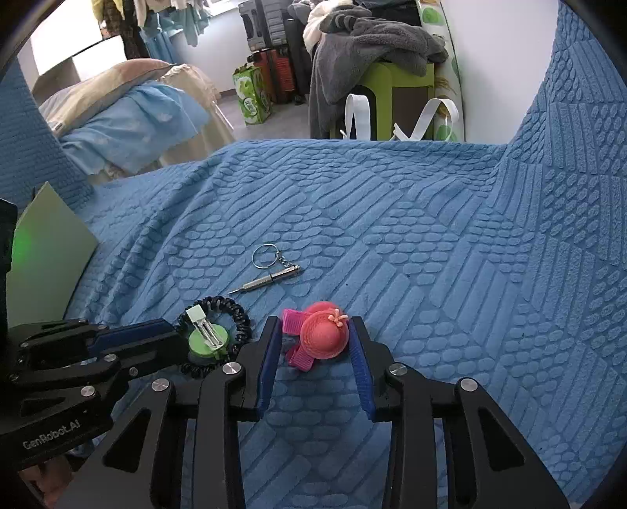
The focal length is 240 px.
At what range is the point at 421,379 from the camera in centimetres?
6.8

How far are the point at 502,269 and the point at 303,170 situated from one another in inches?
7.37

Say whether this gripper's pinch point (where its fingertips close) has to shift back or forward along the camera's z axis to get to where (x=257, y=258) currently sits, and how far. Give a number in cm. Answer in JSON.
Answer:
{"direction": "forward", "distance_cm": 3.3}

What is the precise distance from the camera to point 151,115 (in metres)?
0.446

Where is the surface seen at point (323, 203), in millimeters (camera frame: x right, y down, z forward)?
(10, -44, 181)

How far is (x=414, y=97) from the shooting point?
18.73 inches

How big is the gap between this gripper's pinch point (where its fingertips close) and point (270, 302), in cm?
3.1

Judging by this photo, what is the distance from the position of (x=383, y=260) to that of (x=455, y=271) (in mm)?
51

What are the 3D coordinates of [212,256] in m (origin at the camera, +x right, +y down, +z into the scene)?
(-0.071, -0.004, 0.167)

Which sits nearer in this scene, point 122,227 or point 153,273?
point 153,273

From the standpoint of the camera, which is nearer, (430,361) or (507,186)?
(430,361)

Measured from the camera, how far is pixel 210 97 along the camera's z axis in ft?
2.034

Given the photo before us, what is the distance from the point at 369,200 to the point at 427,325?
105 millimetres

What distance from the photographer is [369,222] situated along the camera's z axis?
0.169 meters

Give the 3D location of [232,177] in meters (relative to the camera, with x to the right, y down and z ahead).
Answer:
(-0.076, -0.082, 0.218)

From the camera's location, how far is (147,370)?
0.293 feet

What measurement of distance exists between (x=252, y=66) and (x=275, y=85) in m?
0.257

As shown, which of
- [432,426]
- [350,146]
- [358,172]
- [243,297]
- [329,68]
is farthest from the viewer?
[329,68]

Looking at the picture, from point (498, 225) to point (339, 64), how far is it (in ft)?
1.638

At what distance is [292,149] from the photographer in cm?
23.1

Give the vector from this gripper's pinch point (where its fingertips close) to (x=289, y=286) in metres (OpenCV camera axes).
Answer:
(-0.014, -0.022, 0.019)

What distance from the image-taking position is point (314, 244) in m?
0.161

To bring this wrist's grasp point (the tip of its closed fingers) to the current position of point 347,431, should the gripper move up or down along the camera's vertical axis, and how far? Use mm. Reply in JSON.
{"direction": "down", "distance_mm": 48}

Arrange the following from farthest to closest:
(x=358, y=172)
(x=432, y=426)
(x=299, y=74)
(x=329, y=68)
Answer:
(x=299, y=74), (x=329, y=68), (x=358, y=172), (x=432, y=426)

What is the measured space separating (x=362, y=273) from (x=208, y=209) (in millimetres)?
142

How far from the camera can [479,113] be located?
0.394 metres

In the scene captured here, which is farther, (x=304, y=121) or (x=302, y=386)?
(x=304, y=121)
